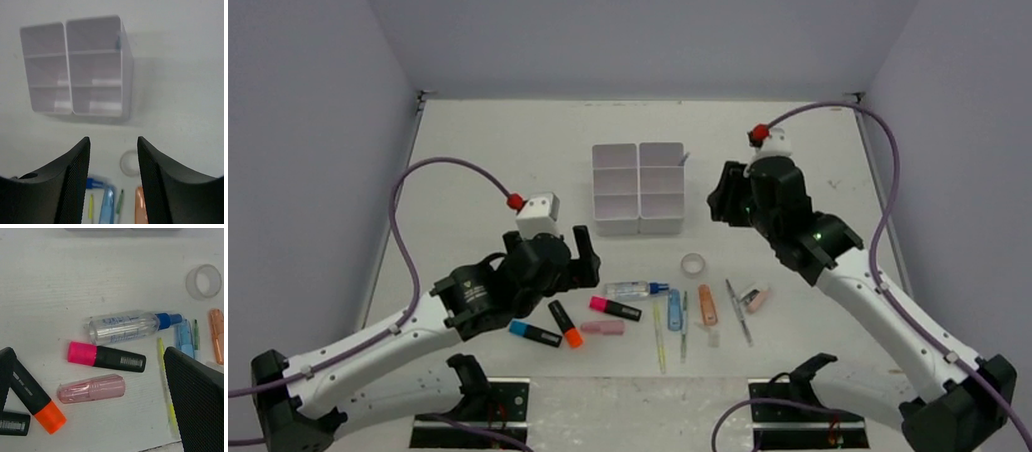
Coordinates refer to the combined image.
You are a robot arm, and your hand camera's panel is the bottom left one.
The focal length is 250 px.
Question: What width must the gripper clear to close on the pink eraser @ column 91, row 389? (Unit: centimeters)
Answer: 2.7 cm

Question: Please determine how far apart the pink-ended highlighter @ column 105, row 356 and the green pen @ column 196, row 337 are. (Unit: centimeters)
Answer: 14.8 cm

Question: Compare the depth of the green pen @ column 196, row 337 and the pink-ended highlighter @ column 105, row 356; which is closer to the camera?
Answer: The pink-ended highlighter

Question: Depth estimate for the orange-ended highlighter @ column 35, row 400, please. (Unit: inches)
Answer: 11.3 in

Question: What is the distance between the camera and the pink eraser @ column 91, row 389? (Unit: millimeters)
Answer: 309 mm

